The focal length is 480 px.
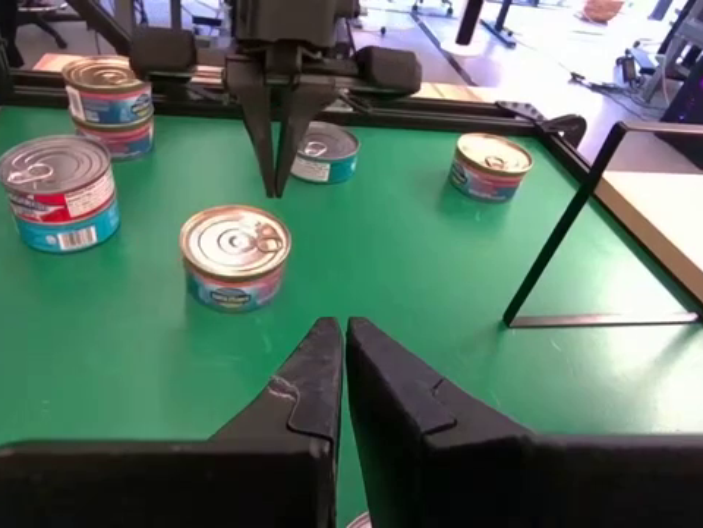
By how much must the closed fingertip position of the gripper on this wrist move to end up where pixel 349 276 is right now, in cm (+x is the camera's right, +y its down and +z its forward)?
(-0.3, -0.7, 31.0)

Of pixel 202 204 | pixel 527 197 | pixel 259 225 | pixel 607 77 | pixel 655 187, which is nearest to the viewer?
pixel 655 187

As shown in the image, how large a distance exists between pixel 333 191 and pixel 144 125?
0.213 metres

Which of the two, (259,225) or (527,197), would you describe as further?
(527,197)

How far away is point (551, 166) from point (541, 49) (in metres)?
4.022

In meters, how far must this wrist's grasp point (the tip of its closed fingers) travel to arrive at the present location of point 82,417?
0.249

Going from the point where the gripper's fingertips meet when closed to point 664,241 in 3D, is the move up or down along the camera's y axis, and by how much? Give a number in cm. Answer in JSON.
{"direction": "up", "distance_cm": 3.0}

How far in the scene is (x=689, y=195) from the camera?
311 mm

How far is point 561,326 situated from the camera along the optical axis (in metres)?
0.423

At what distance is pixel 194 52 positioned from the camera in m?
0.278

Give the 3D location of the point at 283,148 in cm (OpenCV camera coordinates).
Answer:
(-4.6, -7.7, 31.8)

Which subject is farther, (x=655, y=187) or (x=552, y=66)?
(x=552, y=66)

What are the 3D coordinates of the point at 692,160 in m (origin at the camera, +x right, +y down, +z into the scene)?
(1.984, -0.606, 2.967)

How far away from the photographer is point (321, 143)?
531 mm

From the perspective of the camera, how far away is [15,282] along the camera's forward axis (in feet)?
1.130

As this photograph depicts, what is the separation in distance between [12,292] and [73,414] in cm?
12.5

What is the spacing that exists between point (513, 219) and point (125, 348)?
1.354 feet

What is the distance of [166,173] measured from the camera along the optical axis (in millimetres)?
488

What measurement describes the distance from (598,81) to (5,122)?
4.013 m

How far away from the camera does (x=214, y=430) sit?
29.1 centimetres

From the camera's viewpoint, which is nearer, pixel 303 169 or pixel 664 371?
pixel 664 371

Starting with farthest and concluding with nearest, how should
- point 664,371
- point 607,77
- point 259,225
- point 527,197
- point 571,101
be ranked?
point 607,77 → point 571,101 → point 527,197 → point 664,371 → point 259,225

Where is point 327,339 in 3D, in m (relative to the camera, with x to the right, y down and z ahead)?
(-0.005, 0.014, 0.091)

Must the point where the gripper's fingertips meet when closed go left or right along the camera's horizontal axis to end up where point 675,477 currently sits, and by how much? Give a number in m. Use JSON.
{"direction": "right", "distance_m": 0.024}

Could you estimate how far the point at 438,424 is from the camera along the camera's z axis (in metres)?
0.063

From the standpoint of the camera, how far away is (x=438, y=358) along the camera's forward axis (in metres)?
0.370

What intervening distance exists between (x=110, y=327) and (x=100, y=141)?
0.768ft
